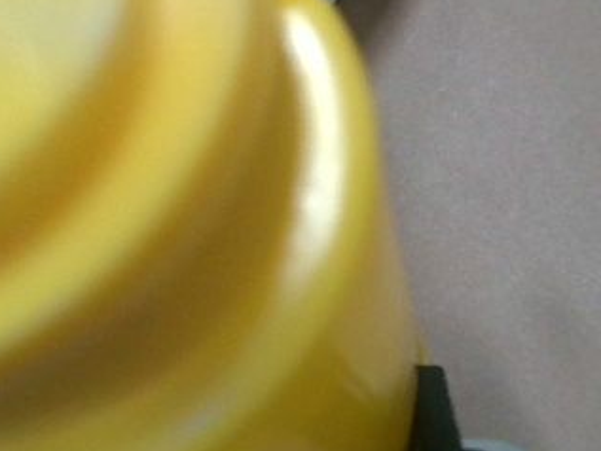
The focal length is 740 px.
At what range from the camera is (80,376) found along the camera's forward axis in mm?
55

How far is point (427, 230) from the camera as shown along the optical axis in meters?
0.185

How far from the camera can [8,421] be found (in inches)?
1.88

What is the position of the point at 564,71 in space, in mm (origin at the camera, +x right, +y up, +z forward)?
(72, 42, 191)

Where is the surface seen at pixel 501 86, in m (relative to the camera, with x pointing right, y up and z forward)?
(0.055, 0.038, 0.194)

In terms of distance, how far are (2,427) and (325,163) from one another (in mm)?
30

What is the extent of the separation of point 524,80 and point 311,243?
15.0cm

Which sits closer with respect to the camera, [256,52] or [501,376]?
[256,52]

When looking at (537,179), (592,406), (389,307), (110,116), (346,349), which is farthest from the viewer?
(537,179)

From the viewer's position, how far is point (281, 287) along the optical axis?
63mm

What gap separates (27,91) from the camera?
0.154 feet

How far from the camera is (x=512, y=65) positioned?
7.70 inches

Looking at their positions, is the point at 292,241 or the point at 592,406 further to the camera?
the point at 592,406

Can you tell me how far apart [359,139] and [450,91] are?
5.64 inches

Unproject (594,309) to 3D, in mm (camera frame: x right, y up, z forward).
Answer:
(68, -20, 168)

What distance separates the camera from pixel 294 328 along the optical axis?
6.5cm

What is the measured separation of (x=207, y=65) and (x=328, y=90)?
0.045 feet

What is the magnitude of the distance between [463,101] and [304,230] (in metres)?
0.146

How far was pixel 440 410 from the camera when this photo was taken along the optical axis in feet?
0.455

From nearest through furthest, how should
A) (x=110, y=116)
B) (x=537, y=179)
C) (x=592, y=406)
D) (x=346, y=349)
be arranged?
(x=110, y=116)
(x=346, y=349)
(x=592, y=406)
(x=537, y=179)

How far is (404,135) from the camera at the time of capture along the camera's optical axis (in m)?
0.197

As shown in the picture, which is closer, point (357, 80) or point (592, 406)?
point (357, 80)
